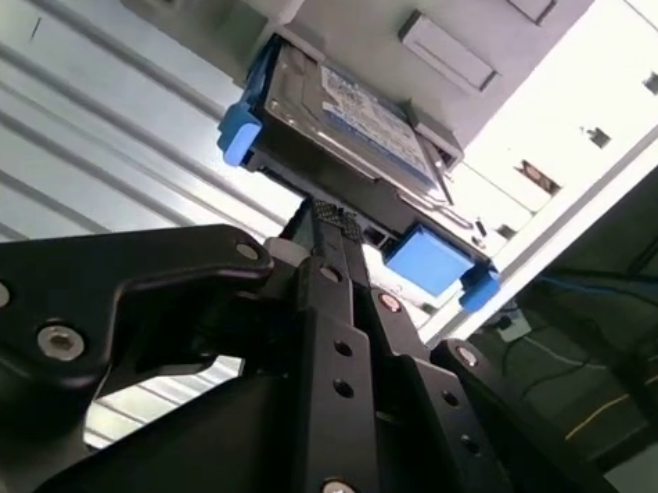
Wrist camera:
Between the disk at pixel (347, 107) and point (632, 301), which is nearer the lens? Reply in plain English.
Pretty sure it's the disk at pixel (347, 107).

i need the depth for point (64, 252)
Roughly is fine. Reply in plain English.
0.08 meters or so.

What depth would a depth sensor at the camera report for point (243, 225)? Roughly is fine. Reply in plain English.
About 0.38 meters.

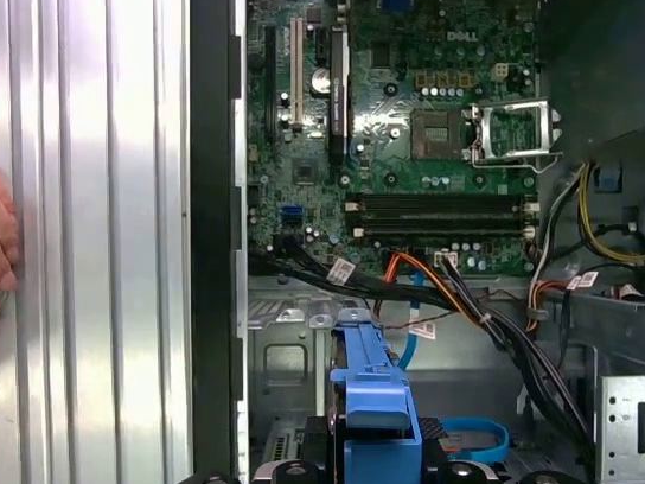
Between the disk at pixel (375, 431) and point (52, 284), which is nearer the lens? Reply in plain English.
Pretty sure it's the disk at pixel (375, 431).

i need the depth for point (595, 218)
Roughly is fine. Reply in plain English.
0.40 meters or so.

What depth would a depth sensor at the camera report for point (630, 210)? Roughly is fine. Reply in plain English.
About 0.40 meters.

